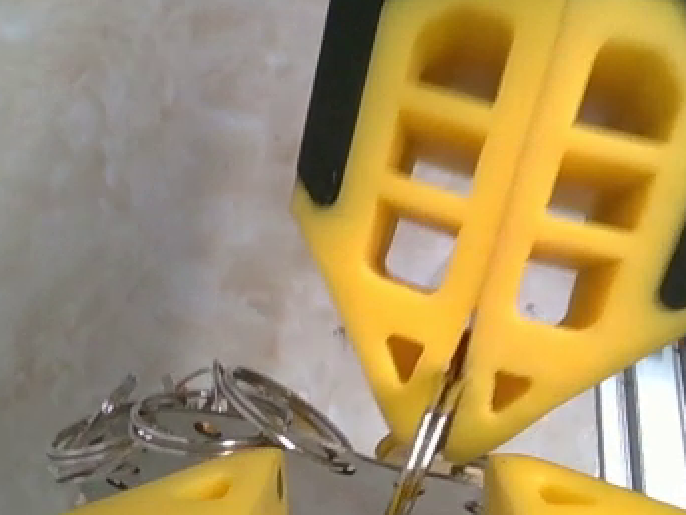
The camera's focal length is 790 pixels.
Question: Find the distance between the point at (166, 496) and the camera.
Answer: 8.1 centimeters

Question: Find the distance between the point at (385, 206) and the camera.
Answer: 9.8 centimeters

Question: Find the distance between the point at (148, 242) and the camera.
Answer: 43.9 centimeters

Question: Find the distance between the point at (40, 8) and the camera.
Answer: 53.9 centimeters

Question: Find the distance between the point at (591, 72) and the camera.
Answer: 9.0 centimeters

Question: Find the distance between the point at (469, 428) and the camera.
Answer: 10.0 centimeters

